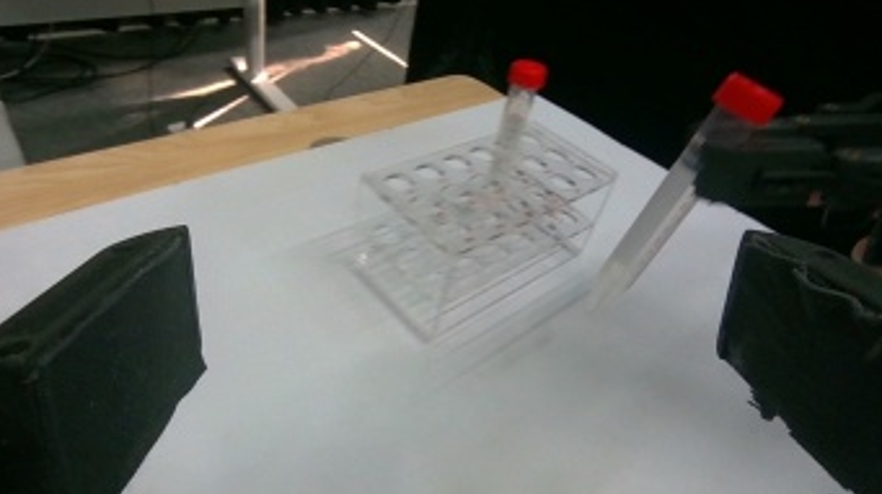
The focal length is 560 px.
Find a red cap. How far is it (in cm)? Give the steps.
Position in the image: (743, 96)
Edges: (722, 85), (771, 113)
Size in the image = sqrt((771 - 722)^2 + (113 - 85)^2) = 56 px
Actual size: about 1.9 cm
Distance = focal length * actual size / size in the image = 560 * 1.9 / 56 = 19.0 cm
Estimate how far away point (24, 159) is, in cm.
137.2
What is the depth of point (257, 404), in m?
0.281
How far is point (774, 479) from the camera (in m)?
0.293
